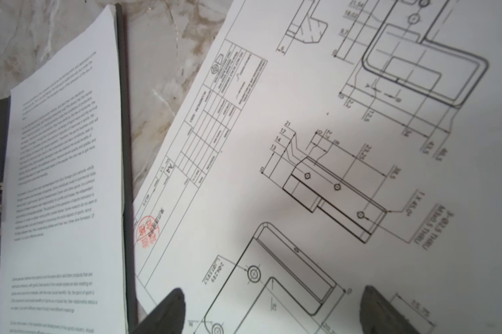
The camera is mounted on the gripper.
Tell me the gap between the fingertips and the drawing sheet at <304, 114>. Report lengths in cm. 8.4 centimetres
